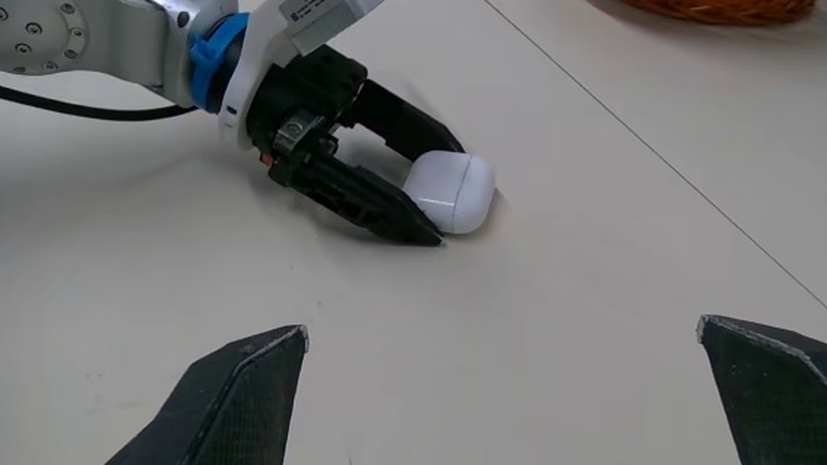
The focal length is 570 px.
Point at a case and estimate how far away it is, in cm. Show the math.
Position in the image: (455, 192)
Endpoints: (405, 183), (491, 200)
Size in the image = √((491 − 405)² + (200 − 183)²) = 88 px
Real size ≈ 4.8 cm
Depth = focal length × real size / size in the image = 570 × 4.8 / 88 = 31.1 cm
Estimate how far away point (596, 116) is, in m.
0.397
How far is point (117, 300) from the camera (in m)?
0.271
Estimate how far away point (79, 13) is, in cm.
26.3
